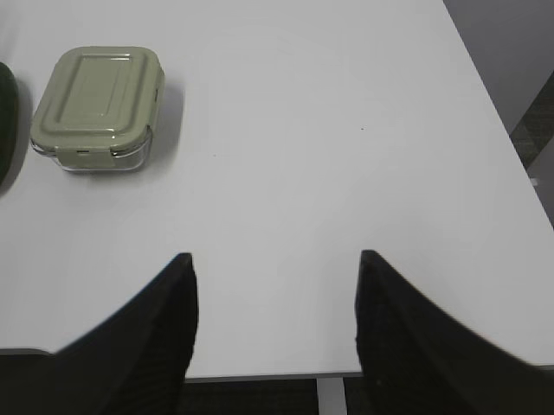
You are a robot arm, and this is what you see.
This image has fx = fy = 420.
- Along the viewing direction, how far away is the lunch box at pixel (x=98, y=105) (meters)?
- About 0.385 meters.
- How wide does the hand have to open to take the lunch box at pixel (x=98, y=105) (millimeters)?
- About 101 millimeters.
